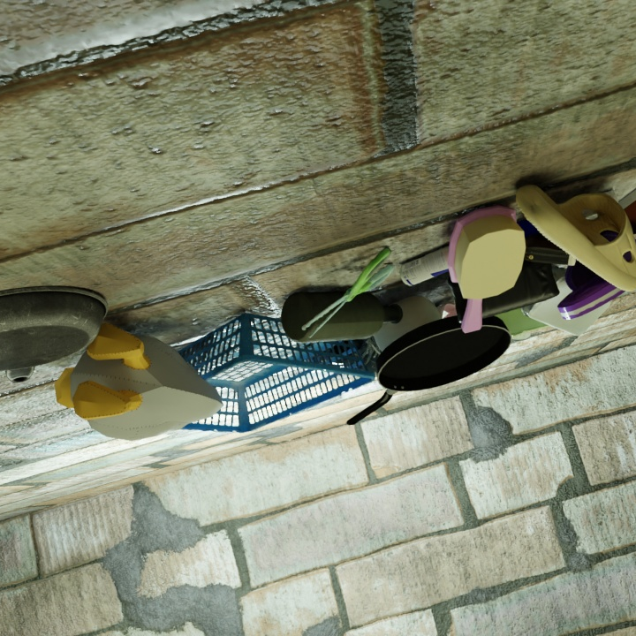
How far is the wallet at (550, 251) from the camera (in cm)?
108.5
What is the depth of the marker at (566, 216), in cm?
107.5
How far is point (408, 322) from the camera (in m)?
1.303
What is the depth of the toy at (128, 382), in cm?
110.4
